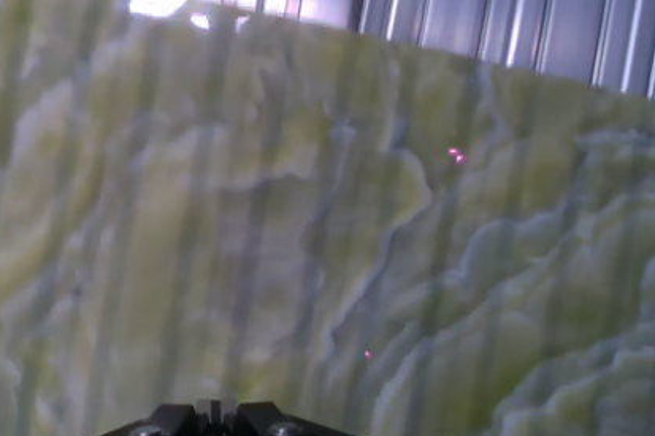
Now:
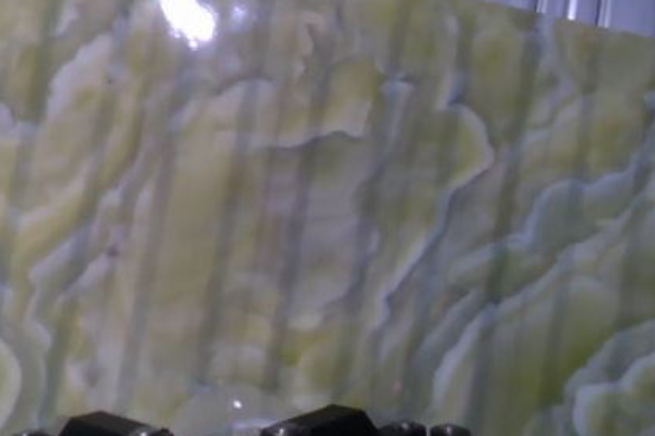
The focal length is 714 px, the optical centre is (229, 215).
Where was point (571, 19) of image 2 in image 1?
[509, 66]
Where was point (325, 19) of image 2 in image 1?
[276, 65]
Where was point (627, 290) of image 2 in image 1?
[552, 321]
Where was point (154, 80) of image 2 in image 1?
[115, 126]
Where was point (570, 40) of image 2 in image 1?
[506, 85]
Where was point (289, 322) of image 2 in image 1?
[242, 356]
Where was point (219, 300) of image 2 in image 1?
[176, 333]
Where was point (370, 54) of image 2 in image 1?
[319, 101]
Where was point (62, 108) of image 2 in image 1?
[27, 154]
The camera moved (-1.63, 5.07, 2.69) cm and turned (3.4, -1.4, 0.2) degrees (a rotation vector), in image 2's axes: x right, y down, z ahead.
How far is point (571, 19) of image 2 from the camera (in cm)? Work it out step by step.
Match in image 1: (509, 66)
Lens distortion: small
With the camera's turn undone = (509, 66) rotated by (-3.4, 1.4, -0.2) degrees = (526, 107)
Disparity in y = 107 - 19 = 88 px
Pixels from centre = 107 - 215 = -108 px
Depth = (focal length · move down - pixels from centre · move ahead) / disparity = (714 · 5.07 - (-108) · 2.69) / 88 = (3619.98 - (-290.52)) / 88 = 3910.5 / 88 = 44.4 cm
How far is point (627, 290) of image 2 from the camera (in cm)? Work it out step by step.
Match in image 1: (552, 321)
Lens distortion: small
With the camera's turn undone = (552, 321) rotated by (-3.4, 1.4, -0.2) degrees = (577, 365)
Disparity in y = 365 - 290 = 75 px
Pixels from centre = 365 - 215 = 150 px
Depth = (focal length · move down - pixels from centre · move ahead) / disparity = (714 · 5.07 - 150 · 2.69) / 75 = (3619.98 - 403.5) / 75 = 3216.48 / 75 = 42.9 cm
